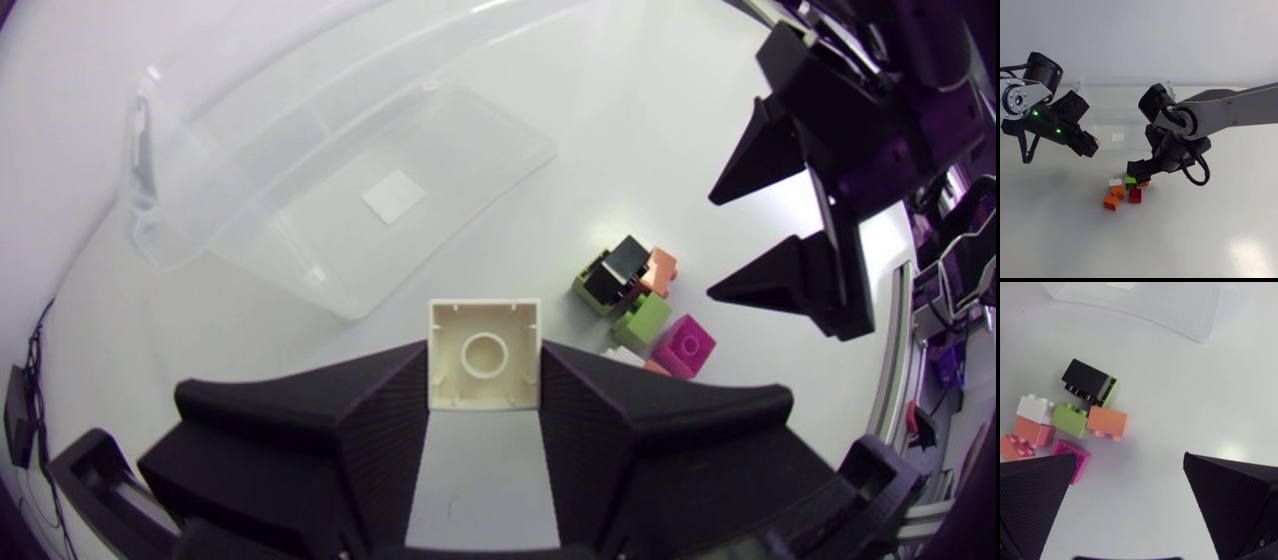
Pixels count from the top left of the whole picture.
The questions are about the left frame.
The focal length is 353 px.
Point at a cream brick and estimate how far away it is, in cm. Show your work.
Pixel: (483, 350)
Edges: (484, 300), (484, 409)
Span in pixels = 409 - 300 = 109 px
Real span ~ 3.2 cm
Depth = focal length * real span / span in pixels = 353 * 3.2 / 109 = 10.4 cm
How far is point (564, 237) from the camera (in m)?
0.260
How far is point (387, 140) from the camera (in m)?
0.308
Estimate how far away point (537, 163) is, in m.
0.291
